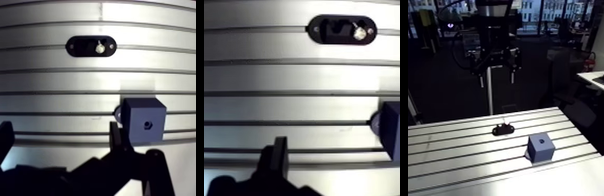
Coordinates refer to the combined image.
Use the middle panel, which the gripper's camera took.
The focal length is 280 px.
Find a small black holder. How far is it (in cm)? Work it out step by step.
Pixel: (340, 28)
Endpoints: (306, 28), (377, 30)
Size in the image = √((377 - 306)² + (30 - 28)²) = 71 px
True size ≈ 10.8 cm
Distance = focal length × true size / size in the image = 280 × 10.8 / 71 = 42.6 cm
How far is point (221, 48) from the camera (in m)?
0.411
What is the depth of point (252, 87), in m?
0.431
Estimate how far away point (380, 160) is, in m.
0.481
